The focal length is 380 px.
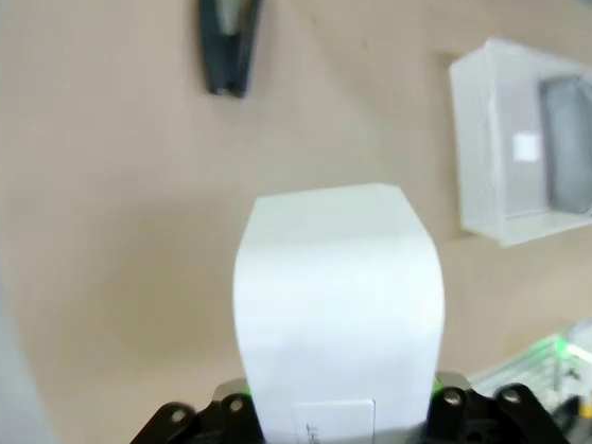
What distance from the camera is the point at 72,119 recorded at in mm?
298

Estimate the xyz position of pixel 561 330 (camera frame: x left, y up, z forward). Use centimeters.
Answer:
(-43.6, -17.1, 50.5)

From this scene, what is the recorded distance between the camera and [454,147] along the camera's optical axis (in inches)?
16.32

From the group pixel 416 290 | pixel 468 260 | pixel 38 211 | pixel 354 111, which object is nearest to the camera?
pixel 416 290

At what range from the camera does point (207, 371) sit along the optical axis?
34.9 cm

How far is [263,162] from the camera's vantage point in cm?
35.3

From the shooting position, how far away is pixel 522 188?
45.2 centimetres

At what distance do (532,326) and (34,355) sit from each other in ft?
2.089

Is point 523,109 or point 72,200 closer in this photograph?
point 72,200

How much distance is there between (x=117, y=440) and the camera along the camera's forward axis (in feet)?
1.056

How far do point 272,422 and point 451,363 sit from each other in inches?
16.59

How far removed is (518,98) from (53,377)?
25.20 inches

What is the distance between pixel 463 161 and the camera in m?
0.388

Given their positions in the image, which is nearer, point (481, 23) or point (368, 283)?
point (368, 283)

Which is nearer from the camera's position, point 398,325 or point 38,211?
point 398,325

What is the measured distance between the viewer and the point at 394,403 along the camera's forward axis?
0.084m

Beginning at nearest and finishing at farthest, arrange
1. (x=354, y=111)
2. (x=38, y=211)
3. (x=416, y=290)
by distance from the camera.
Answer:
(x=416, y=290) → (x=38, y=211) → (x=354, y=111)

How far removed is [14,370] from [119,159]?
0.777 feet

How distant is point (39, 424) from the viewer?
0.973 ft

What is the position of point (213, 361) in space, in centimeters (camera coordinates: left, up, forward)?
(8.1, -13.5, 35.0)

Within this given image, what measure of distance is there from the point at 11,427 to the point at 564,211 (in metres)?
0.734

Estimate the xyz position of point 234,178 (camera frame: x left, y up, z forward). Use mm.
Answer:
(56, 40, 347)

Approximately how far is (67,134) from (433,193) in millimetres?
380
